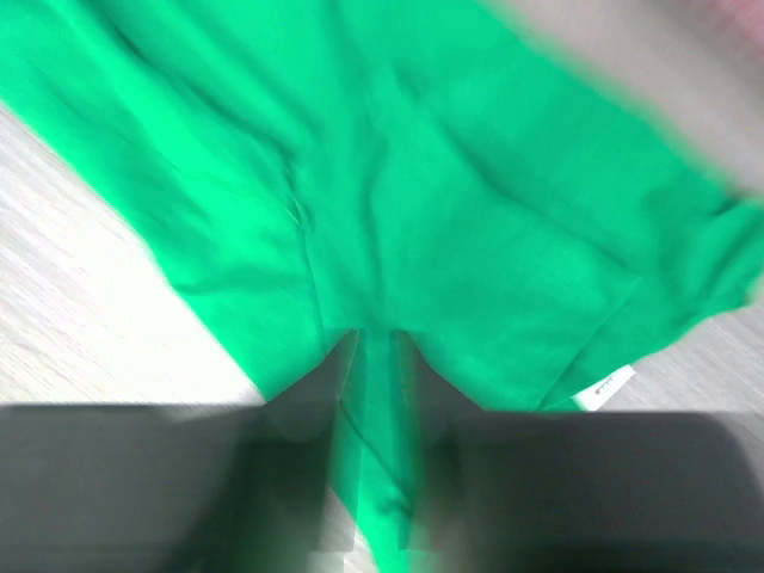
In 3D, how far are the fingertips from the green cloth at 380,167? Roughly is fine.
=> 119 mm
